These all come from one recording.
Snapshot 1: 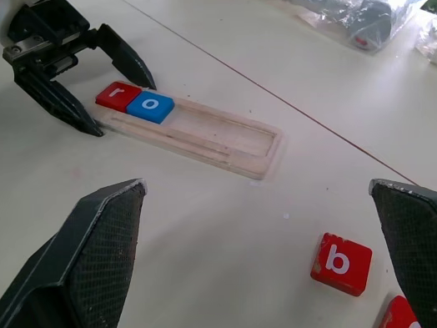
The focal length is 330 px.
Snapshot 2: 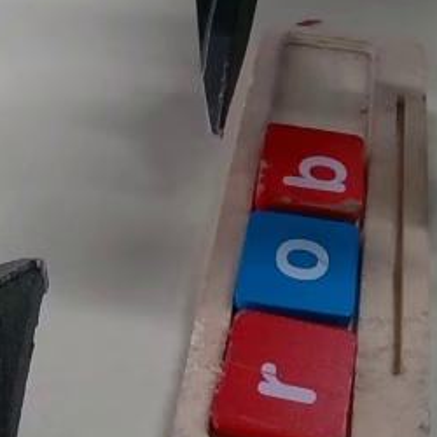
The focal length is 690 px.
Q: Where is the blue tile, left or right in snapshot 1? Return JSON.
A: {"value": "left"}
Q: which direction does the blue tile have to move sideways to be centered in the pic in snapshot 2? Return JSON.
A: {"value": "left"}
